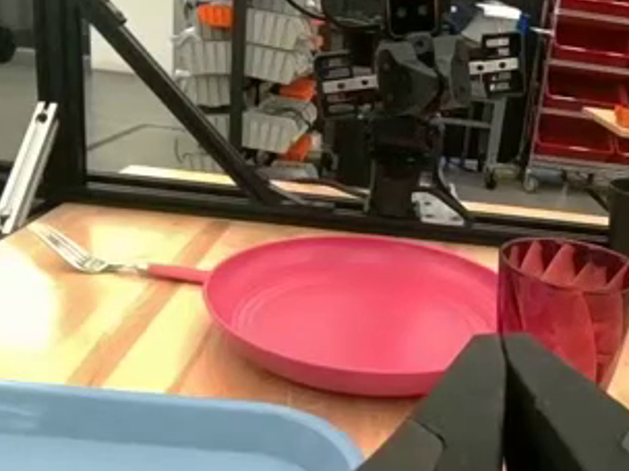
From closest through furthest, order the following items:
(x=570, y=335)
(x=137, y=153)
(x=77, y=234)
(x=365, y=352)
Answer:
(x=570, y=335)
(x=365, y=352)
(x=77, y=234)
(x=137, y=153)

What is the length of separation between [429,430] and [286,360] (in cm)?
36.1

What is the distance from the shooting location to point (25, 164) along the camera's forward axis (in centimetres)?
71.5

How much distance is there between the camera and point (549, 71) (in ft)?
12.972

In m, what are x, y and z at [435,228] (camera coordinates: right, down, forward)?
(0.135, -0.008, 0.729)

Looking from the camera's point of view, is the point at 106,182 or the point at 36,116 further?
the point at 106,182

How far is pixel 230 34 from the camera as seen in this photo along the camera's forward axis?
2657mm

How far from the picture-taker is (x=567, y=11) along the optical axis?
12.574ft

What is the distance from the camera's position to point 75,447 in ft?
1.219

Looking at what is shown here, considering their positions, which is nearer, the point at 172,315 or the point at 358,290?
the point at 172,315

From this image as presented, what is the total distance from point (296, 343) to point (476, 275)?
0.617 ft

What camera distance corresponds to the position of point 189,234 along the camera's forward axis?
70.7 cm

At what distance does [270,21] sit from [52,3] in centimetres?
204.5

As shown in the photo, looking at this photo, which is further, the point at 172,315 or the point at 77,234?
the point at 77,234

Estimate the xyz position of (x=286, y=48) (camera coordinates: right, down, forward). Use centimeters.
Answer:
(-9.9, -73.7, 270.8)

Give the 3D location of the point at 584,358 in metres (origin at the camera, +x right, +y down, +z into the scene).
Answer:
(0.153, 0.070, 0.361)

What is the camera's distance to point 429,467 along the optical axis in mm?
62

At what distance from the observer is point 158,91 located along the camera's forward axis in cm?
73.6

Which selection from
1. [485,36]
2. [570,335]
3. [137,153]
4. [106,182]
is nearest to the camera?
[570,335]

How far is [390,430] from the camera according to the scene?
1.304ft

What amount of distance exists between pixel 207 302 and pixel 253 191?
0.922 ft

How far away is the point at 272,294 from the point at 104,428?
0.689 ft
